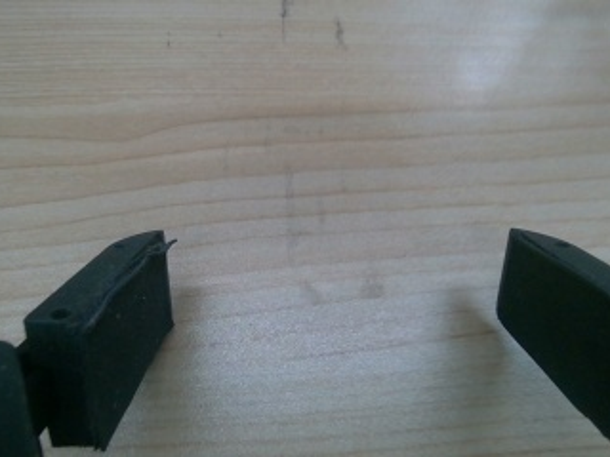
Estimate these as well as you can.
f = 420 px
Prompt: Please determine whether point (x=477, y=362) is closer to the camera than point (x=307, y=145). Answer yes or no.
Response: Yes

Prompt: need distance point (x=359, y=337) to point (x=355, y=328)
In cm, please.
Response: 0.3cm

Prompt: depth of point (x=355, y=328)
In cm, please.
Response: 11.1cm

